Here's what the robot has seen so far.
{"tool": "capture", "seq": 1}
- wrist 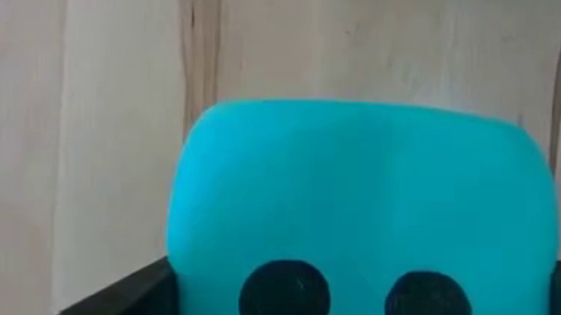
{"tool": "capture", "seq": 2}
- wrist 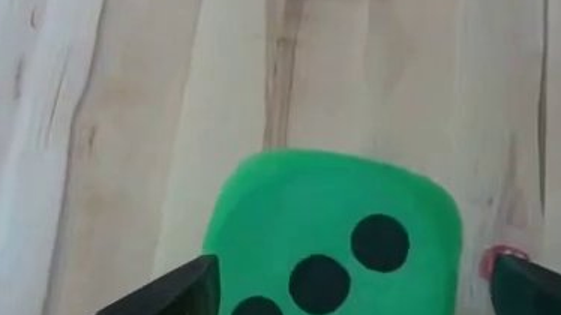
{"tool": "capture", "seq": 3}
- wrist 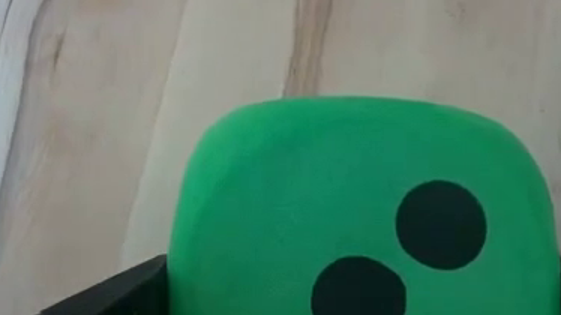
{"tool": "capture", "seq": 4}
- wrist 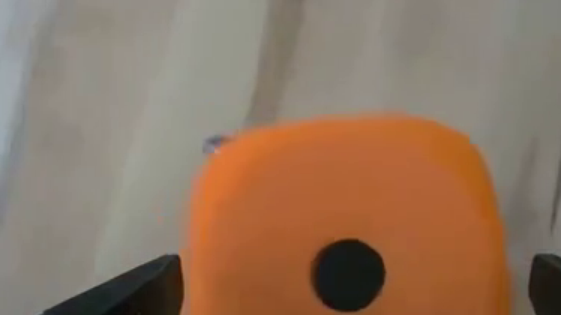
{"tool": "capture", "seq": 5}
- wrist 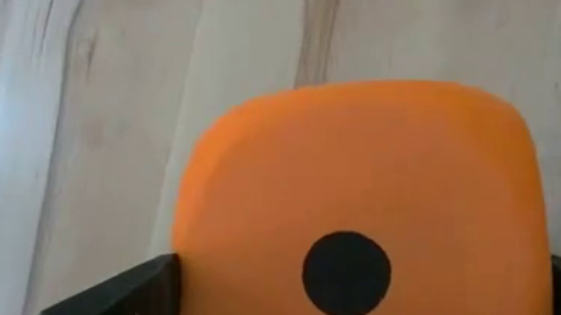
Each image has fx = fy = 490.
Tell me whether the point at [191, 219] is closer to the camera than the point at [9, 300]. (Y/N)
Y

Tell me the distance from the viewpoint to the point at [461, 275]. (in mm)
roughly 96 millimetres

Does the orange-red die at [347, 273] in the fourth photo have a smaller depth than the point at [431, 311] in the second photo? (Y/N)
Y

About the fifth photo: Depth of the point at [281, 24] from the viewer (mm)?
roughly 191 millimetres

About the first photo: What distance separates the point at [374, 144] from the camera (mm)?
roughly 86 millimetres

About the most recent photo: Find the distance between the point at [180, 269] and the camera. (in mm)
roughly 108 millimetres

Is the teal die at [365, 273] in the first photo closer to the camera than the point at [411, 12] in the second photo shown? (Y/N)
Y

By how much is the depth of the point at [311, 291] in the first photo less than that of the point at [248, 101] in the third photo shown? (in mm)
94 millimetres

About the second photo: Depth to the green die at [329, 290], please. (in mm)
roughly 137 millimetres

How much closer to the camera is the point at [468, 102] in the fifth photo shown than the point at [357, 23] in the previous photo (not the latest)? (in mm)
109 millimetres

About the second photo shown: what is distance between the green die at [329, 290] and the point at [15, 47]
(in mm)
roughly 230 millimetres

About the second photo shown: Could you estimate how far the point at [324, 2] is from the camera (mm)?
roughly 253 millimetres

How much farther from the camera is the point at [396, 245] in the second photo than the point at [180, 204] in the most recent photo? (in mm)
25 millimetres

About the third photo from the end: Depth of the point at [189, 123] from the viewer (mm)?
roughly 180 millimetres

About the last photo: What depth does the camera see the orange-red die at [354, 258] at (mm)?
roughly 100 millimetres

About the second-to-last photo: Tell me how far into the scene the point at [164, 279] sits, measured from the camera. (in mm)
roughly 96 millimetres

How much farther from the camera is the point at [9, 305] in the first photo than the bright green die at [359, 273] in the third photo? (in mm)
81 millimetres

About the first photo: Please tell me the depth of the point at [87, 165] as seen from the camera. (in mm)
roughly 168 millimetres

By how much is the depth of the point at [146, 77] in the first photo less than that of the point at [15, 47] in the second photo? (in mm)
109 millimetres

